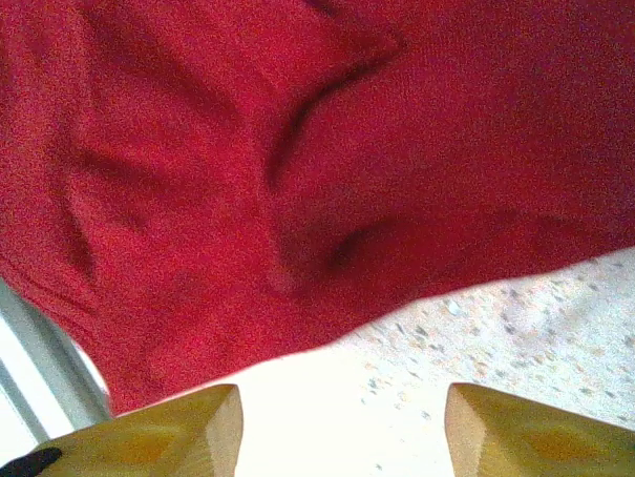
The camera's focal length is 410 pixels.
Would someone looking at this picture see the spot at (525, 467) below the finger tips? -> Yes.
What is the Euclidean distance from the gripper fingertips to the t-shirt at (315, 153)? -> The t-shirt at (315, 153) is 7.3 centimeters away.
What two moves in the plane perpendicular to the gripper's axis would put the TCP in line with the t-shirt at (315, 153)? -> It's 0.8 centimeters left and 4.3 centimeters up in the gripper's frame.
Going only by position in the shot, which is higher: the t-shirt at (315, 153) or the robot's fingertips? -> The t-shirt at (315, 153) is higher in the shot.
